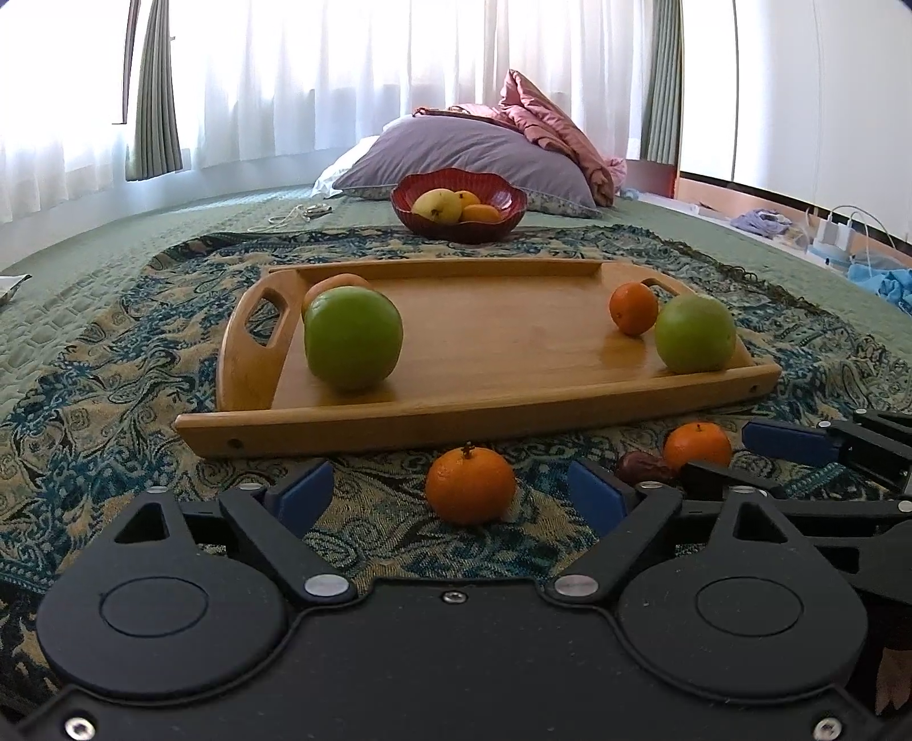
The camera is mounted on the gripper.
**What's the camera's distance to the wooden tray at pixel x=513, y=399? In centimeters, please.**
20.1

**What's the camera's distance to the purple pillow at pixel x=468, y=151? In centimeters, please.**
97.2

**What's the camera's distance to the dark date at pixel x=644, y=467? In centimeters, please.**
16.7

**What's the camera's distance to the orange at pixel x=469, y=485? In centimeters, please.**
15.5

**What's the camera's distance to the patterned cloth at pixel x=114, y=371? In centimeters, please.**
25.4

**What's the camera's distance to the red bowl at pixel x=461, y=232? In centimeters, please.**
58.4

